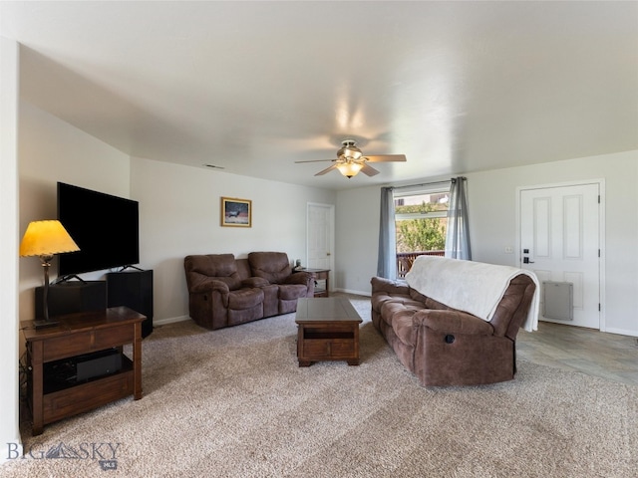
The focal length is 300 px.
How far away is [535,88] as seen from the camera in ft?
7.23

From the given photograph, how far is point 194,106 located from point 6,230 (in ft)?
5.03

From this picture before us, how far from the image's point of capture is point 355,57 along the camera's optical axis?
5.97 ft

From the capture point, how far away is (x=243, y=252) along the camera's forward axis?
212 inches

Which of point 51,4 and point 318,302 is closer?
point 51,4

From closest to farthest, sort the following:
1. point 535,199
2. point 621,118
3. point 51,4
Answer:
point 51,4, point 621,118, point 535,199

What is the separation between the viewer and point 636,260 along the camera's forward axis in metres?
3.82

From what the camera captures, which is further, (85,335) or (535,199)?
(535,199)

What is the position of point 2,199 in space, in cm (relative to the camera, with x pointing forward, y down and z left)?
(167, -22, 175)

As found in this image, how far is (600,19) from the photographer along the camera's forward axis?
151cm

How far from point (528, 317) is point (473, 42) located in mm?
2174

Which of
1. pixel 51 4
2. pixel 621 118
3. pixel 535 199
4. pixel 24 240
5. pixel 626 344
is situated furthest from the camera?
pixel 535 199

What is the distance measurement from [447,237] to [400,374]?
3216 millimetres

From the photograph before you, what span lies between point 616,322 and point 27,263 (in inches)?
256

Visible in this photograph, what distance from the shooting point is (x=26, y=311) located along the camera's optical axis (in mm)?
2404

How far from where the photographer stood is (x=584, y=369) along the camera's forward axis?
9.35 ft

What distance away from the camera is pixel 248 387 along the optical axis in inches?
97.9

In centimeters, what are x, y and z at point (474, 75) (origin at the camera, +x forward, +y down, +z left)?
(204, -111, -105)

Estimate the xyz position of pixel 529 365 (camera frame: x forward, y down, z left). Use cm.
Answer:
(292, 123, -204)

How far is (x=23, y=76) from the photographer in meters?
2.07

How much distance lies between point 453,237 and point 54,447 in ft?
17.3

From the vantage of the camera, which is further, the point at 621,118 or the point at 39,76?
the point at 621,118

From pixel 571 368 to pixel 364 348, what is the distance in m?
1.96
